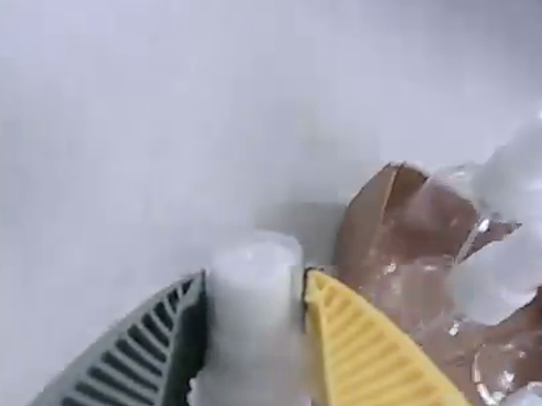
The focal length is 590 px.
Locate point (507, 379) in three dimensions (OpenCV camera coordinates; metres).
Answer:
(0.123, 0.091, 0.311)

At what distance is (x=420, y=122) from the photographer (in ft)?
1.093

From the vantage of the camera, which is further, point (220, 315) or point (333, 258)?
point (333, 258)

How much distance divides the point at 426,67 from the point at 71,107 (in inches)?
7.90

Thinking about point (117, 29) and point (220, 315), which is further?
point (117, 29)

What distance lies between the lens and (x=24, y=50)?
29.5 centimetres

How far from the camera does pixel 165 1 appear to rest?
0.321m

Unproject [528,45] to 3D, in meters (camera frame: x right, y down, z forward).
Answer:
(0.162, -0.100, 0.372)

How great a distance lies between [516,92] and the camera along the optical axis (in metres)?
0.356

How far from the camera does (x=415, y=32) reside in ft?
1.166

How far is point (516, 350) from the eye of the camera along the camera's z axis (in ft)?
1.041

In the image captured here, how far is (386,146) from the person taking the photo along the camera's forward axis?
0.322 metres

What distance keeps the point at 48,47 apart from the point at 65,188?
76 mm

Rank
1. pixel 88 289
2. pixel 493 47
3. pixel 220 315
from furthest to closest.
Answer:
1. pixel 493 47
2. pixel 88 289
3. pixel 220 315

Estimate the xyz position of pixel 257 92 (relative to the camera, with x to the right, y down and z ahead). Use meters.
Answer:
(-0.007, -0.059, 0.315)

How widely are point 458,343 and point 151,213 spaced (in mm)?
168

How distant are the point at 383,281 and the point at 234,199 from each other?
8.4 centimetres

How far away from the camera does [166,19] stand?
318 mm

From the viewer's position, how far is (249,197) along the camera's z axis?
0.296m

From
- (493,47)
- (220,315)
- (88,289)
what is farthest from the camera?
(493,47)

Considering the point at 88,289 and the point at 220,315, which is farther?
the point at 88,289

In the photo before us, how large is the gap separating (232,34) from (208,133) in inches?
2.43

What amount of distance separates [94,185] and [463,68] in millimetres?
224
